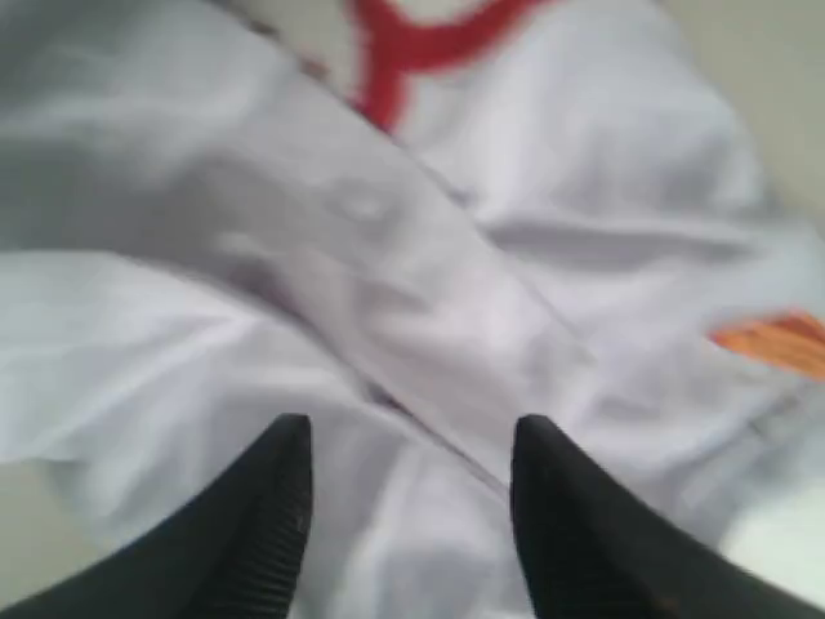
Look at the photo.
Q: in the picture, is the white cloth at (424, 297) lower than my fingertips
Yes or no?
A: no
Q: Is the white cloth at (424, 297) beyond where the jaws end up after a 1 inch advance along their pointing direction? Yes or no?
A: yes
